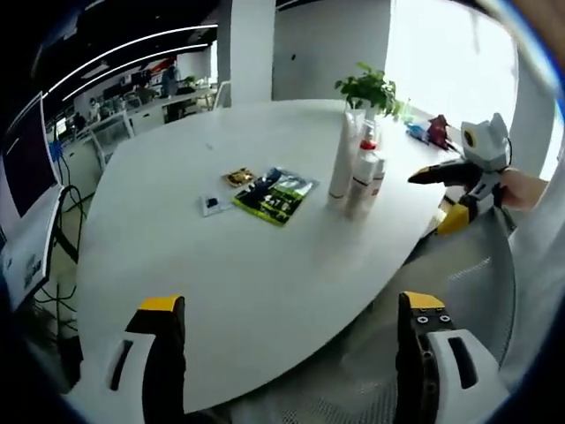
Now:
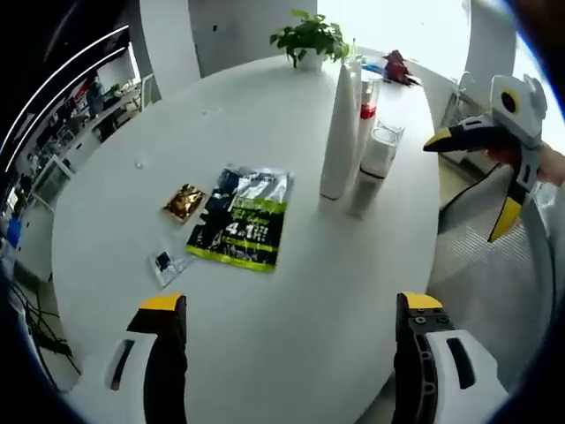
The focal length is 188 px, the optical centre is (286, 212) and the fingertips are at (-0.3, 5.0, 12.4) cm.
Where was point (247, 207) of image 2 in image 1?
[281, 190]
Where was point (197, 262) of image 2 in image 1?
[237, 209]
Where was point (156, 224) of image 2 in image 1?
[213, 183]
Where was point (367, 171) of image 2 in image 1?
[356, 179]
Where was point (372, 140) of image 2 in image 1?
[361, 159]
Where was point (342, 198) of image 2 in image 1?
[341, 198]
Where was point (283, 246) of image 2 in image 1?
[294, 218]
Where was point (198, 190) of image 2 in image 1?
[251, 173]
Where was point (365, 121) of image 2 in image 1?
[364, 150]
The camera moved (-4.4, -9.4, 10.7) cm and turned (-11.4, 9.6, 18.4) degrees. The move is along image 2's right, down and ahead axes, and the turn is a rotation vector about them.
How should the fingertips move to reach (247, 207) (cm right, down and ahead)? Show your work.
Match in image 1: (281, 190)
Lens distortion: small
Without the rotation = (281, 190) rotated by (11.4, -9.6, -18.4) degrees = (235, 158)
Disparity in y = 158 - 207 = -49 px
Pixels from centre = 158 - 212 = -54 px
Depth = (focal length × move down - pixels from centre × move ahead) / disparity = (188 × (-9.4) - (-54) × 10.7) / (-49) = (-1767.2 - (-577.8)) / (-49) = -1189.4 / (-49) = 24.3 cm
Right of the camera ≈ -5.2 cm
Down from the camera ≈ -0.6 cm
From the fingertips = (right, down, depth) - fingertips = (-5.2, -0.6, 24.3) - (-0.3, 5.0, 12.4) = (-4.9, -5.6, 11.9) cm
Would the fingertips close on that exact spot? no
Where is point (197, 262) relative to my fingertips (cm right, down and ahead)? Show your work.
Match in image 1: (237, 209)
Lens distortion: too large to triangulate
Depth by eye ≈ 21.0 cm
Right of the camera ≈ -11.2 cm
Down from the camera ≈ 6.3 cm
From the fingertips = (right, down, depth) - fingertips = (-11.2, 6.3, 21.0) - (-0.3, 5.0, 12.4) = (-10.9, 1.3, 8.6) cm
Would the fingertips close on that exact spot? no
